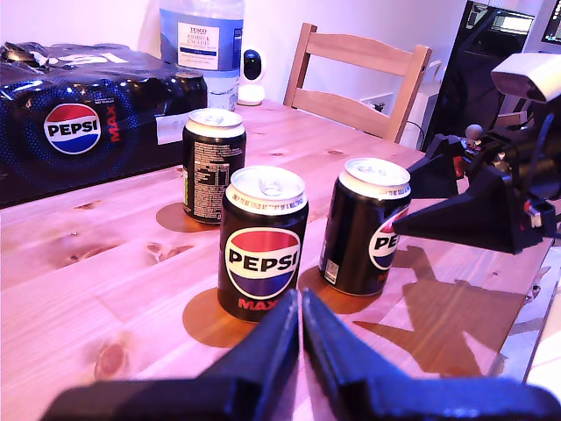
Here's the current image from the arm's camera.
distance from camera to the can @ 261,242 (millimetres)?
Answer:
Approximately 276 millimetres.
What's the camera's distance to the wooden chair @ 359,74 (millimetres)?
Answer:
Looks like 1435 millimetres.
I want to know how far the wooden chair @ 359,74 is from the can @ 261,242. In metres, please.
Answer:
Close to 1.304 metres.
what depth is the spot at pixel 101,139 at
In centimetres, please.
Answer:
It's 46.8 centimetres away.
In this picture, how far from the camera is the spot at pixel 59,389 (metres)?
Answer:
Its depth is about 0.252 metres.
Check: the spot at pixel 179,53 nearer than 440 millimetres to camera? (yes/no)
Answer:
no
